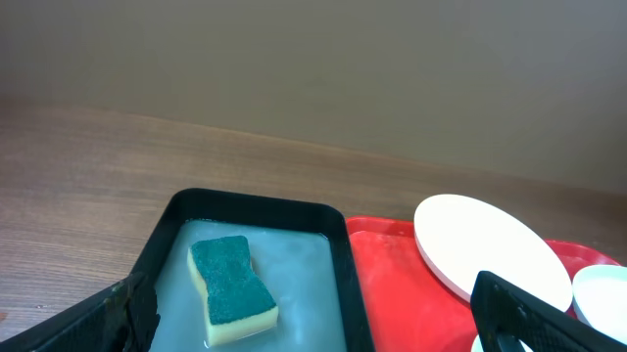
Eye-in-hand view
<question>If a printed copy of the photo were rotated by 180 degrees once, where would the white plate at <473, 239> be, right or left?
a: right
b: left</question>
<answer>b</answer>
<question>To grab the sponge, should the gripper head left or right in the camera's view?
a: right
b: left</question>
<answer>b</answer>
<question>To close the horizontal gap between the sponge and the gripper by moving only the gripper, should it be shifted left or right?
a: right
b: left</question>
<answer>b</answer>
